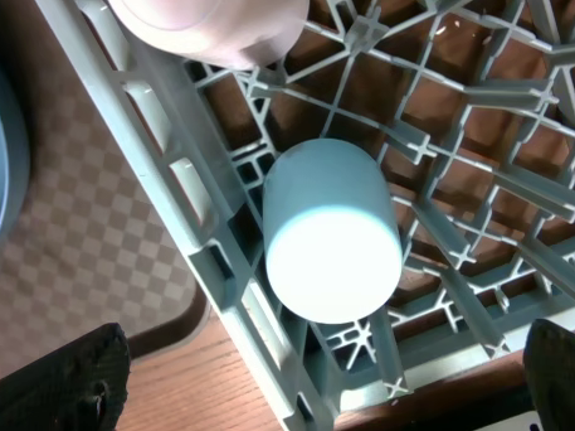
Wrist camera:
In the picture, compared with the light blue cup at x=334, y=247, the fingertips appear lower.
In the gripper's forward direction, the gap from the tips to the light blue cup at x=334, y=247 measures 0.073 meters.
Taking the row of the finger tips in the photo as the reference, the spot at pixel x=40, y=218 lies above it.
